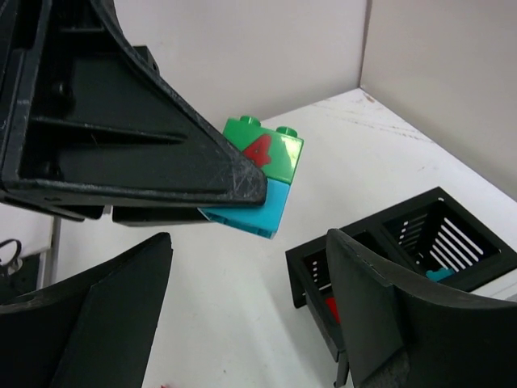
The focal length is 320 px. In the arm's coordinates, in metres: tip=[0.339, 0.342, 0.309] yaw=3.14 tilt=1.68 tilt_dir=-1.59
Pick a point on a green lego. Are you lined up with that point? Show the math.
Green lego: at (275, 149)
Spot straight below the gripper: (248, 237)
Error right in the image ≈ 0.016 m
Error up in the image ≈ 0.007 m
Image right, in the arm's axes = (cos(yaw), sin(yaw)) = (cos(3.14), sin(3.14)) = (-1.000, 0.002)
Image up, in the arm's axes = (-sin(yaw), cos(yaw)) = (-0.002, -1.000)
Move = error right × image right + error up × image up = 0.016 × (-1.000, 0.002) + 0.007 × (-0.002, -1.000) = (-0.016, -0.007) m
Target = tip + move = (0.339, 0.342) + (-0.016, -0.007) = (0.323, 0.335) m
Length of the move = √((-0.016)² + (-0.007)²) = 0.017 m
Lined up (within 0.02 m)? 0.017 < 0.02, so yes
